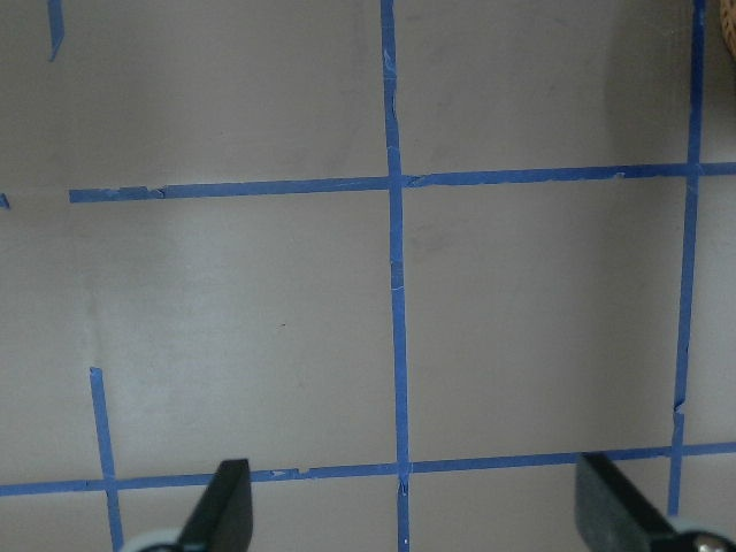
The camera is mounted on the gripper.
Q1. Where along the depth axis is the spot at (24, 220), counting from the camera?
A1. The z-distance from the camera to the spot at (24, 220) is 41.0 cm.

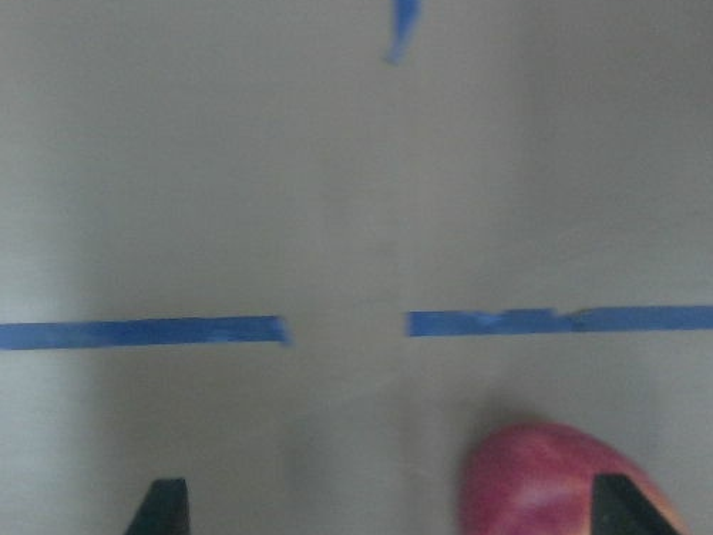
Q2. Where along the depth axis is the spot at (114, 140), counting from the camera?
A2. The z-distance from the camera to the spot at (114, 140) is 23.8 cm.

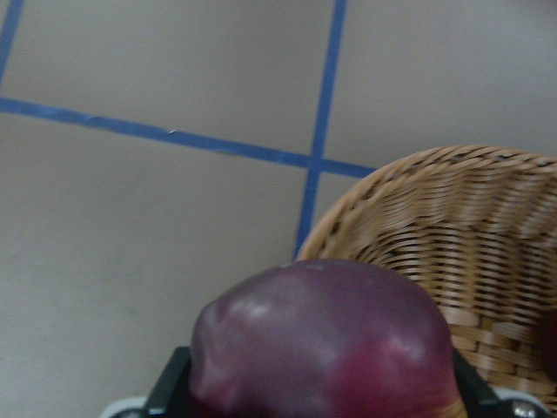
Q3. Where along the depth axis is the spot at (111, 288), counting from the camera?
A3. The z-distance from the camera to the spot at (111, 288) is 27.6 cm.

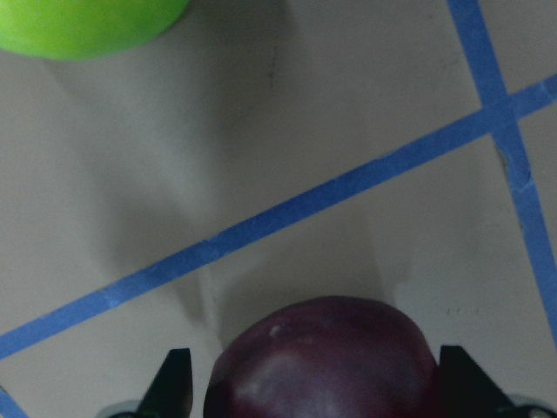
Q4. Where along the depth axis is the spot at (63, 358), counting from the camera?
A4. The z-distance from the camera to the spot at (63, 358) is 17.2 cm.

